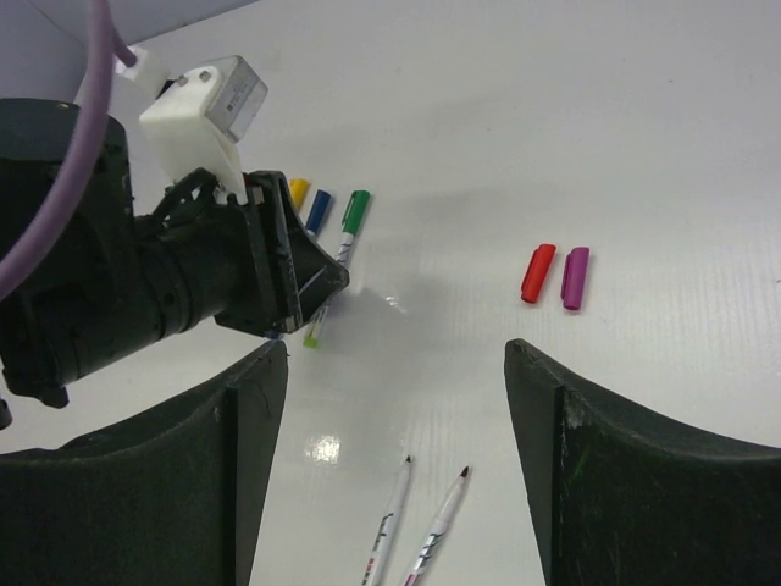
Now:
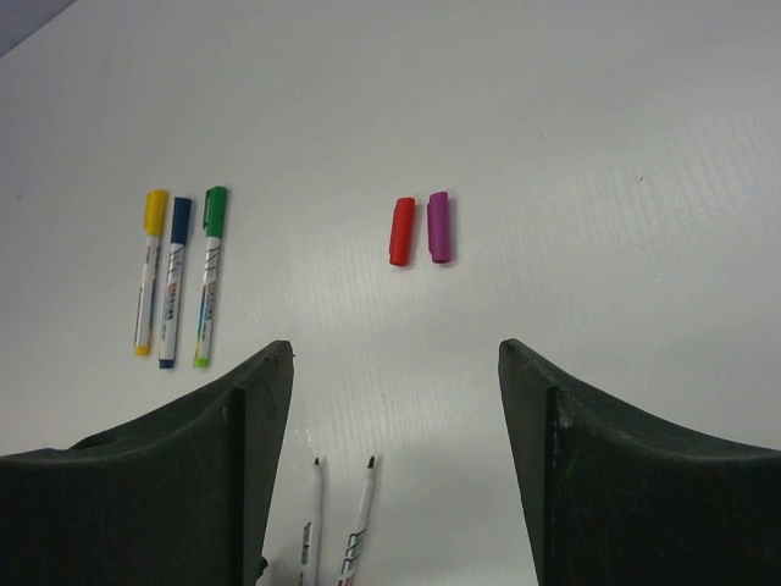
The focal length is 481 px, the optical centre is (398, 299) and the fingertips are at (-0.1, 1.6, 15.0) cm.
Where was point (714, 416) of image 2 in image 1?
out of view
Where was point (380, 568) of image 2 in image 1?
[451, 570]
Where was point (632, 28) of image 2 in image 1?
out of view
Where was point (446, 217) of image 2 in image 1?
[584, 270]
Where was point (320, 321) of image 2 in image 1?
[438, 335]
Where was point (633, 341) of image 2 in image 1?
[745, 420]
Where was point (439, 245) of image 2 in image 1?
[573, 294]
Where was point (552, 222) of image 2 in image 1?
[684, 298]
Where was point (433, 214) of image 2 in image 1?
[573, 265]
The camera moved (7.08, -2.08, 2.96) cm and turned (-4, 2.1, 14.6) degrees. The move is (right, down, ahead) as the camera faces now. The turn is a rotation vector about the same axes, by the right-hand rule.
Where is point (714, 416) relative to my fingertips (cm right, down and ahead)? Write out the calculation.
In image 1: out of view, so can't triangulate
Depth ≈ 21.7 cm
Right of the camera ≈ 14.5 cm
Down from the camera ≈ 5.4 cm
Offset = (right, down, depth) - fingertips = (14.5, 5.4, 21.7) - (-0.1, 1.6, 15.0) = (14.6, 3.8, 6.7) cm
Between the fingers? no
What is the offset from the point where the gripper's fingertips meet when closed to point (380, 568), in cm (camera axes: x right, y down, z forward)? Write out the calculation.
In image 1: (451, 570)
Lens distortion: small
Corrected for the turn = (451, 570) rotated by (4, -2.1, -14.6) degrees = (492, 508)
Shift in x = 492 - 380 = 112 px
Pixels from centre = 492 - 398 = 94 px
Depth = (focal length × move right - pixels from centre × move ahead) / shift = (481 × 7.08 - 94 × 2.96) / 112 = (3405.48 - 278.24) / 112 = 3127.24 / 112 = 27.9 cm
Right of the camera ≈ -1.1 cm
Down from the camera ≈ 15.8 cm
Offset = (right, down, depth) - fingertips = (-1.1, 15.8, 27.9) - (-0.1, 1.6, 15.0) = (-1.0, 14.2, 12.9) cm
Between the fingers? no
